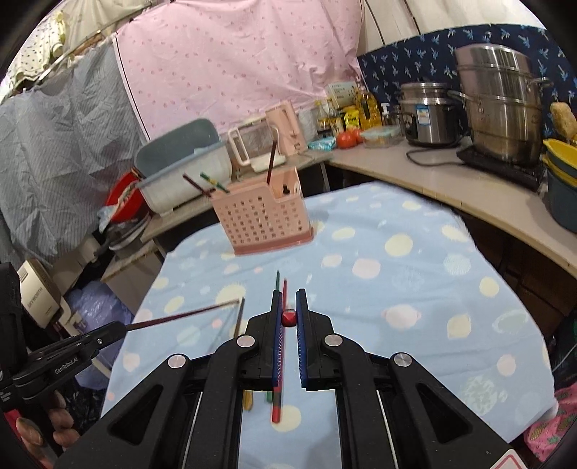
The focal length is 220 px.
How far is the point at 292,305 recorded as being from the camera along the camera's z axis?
33.2 centimetres

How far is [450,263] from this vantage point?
0.288 meters

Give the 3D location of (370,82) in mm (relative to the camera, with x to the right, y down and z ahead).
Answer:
(493, -991, 1051)

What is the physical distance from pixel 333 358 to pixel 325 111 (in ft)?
4.333

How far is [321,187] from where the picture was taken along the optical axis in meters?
0.958

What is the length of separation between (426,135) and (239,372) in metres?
0.903

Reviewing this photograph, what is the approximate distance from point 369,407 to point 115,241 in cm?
104.5

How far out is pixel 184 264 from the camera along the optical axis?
54.0cm

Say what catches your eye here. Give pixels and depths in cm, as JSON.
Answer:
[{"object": "bright red chopstick", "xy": [289, 318], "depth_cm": 11.2}, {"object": "caddy", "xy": [267, 220], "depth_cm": 44.7}]

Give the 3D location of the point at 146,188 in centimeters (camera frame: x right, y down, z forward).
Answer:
(-55.6, -21.1, 72.2)

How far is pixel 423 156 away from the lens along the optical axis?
620mm

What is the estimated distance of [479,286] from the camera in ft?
0.761

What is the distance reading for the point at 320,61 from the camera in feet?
3.161

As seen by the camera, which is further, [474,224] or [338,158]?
[338,158]

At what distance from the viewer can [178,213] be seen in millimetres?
781

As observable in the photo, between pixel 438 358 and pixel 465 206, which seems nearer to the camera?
pixel 438 358

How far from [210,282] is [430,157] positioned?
2.464ft
